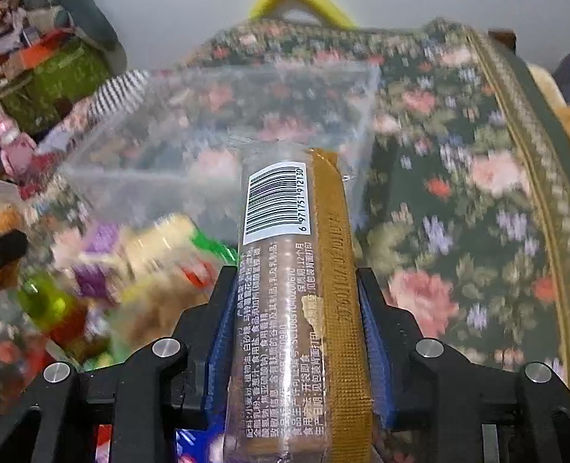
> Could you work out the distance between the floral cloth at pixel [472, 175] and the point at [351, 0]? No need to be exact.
125 cm
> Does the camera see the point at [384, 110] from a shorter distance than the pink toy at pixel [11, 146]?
yes
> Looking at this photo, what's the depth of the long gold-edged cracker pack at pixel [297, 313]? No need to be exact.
10 cm
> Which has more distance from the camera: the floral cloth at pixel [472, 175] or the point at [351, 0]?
the point at [351, 0]
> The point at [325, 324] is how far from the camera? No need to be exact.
10 cm
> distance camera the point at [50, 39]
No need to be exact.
124 cm
